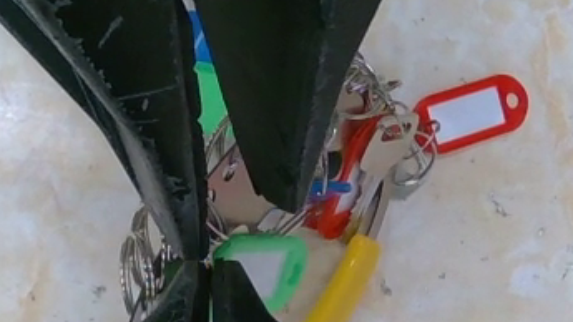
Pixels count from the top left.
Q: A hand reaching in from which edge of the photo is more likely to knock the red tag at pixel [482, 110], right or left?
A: right
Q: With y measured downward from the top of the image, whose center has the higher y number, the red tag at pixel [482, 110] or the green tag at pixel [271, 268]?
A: the green tag
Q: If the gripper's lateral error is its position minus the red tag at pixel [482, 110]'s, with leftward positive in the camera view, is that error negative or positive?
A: positive
